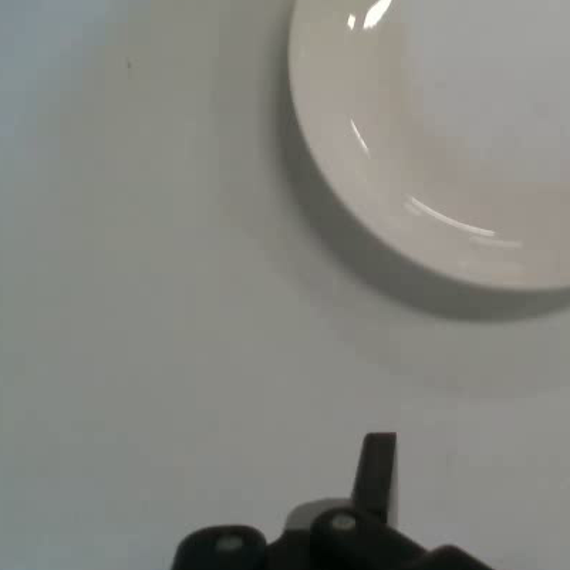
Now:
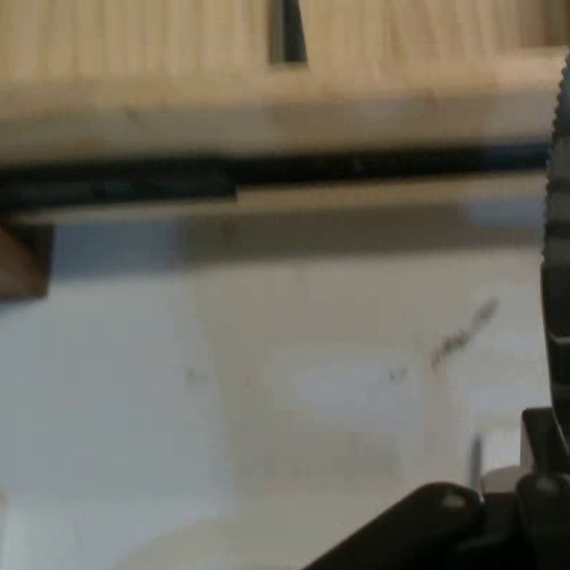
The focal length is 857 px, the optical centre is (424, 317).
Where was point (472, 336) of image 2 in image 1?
out of view
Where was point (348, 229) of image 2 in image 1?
out of view
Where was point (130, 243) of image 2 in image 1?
out of view
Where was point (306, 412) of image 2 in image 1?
out of view
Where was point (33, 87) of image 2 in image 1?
out of view
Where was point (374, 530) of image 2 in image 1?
on the gripper
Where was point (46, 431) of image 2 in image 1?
out of view
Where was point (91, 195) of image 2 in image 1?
out of view
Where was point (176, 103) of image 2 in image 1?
out of view
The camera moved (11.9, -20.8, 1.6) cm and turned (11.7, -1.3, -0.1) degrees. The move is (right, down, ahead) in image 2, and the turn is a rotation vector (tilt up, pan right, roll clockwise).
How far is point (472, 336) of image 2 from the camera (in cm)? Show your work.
Match in image 1: out of view, so can't triangulate
Depth ~ 39.4 cm
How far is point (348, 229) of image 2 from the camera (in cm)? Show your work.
Match in image 1: out of view, so can't triangulate
Depth ~ 41.3 cm
